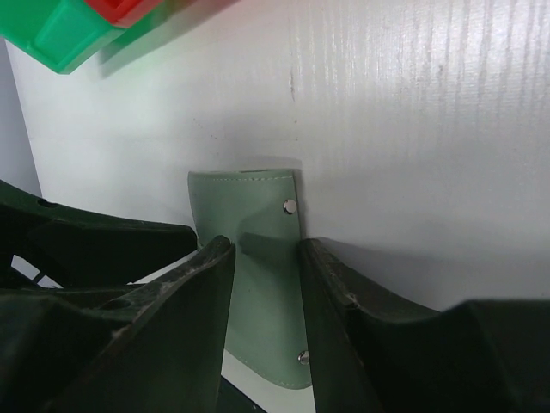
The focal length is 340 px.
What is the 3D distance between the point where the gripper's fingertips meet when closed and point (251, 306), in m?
0.03

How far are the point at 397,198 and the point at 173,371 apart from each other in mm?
88

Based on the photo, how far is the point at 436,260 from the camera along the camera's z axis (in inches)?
4.36

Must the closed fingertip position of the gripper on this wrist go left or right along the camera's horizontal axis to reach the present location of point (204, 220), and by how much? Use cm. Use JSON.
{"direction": "left", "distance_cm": 3.5}

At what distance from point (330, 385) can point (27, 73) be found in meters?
0.54

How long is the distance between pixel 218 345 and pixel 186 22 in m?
0.16

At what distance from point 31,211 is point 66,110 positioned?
24.8 centimetres

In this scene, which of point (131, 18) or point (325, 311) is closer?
point (325, 311)

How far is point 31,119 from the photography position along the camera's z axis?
47.0cm

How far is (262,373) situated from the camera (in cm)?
17.2

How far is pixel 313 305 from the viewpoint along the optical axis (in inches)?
4.43

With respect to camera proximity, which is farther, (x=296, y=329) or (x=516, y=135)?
(x=296, y=329)

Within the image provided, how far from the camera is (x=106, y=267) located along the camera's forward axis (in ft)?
0.59

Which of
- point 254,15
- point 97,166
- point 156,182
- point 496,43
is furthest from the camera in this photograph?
point 97,166

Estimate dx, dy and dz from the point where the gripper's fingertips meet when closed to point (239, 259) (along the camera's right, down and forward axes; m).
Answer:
(-0.015, 0.007, 0.008)

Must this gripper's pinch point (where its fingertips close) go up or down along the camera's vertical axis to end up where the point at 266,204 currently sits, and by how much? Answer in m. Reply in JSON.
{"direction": "up", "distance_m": 0.019}

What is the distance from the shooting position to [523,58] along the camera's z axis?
0.276ft

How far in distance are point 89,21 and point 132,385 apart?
0.630 feet

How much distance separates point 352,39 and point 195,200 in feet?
0.37

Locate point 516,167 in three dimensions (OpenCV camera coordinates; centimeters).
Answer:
(6.5, -1.0, 9.0)

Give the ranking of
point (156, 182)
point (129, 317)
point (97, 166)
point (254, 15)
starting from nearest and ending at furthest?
point (129, 317)
point (254, 15)
point (156, 182)
point (97, 166)

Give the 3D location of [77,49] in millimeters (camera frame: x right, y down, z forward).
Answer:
(-124, -97, 205)

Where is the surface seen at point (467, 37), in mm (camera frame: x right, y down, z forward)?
(52, -46, 91)

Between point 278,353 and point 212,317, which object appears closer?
point 212,317

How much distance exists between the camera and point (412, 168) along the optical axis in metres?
0.11

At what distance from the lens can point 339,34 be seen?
117mm

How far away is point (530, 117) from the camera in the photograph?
8.6cm
